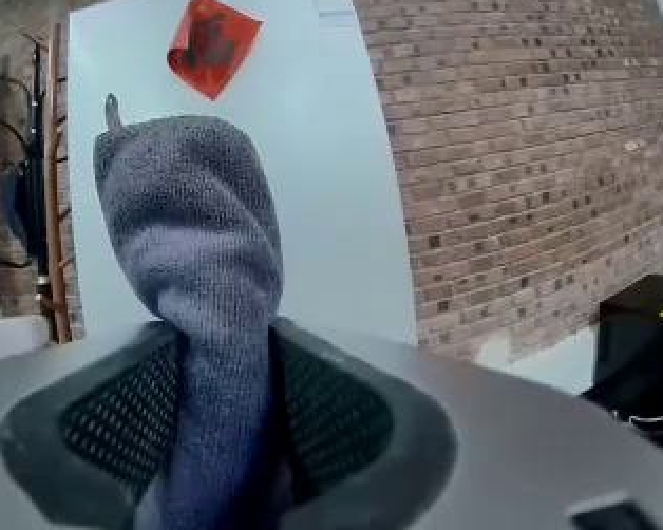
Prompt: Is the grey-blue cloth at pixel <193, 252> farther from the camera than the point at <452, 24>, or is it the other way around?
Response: The point at <452, 24>

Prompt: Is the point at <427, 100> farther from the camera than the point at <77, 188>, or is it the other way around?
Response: The point at <427, 100>

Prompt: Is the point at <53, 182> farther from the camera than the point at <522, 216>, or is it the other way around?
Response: The point at <522, 216>

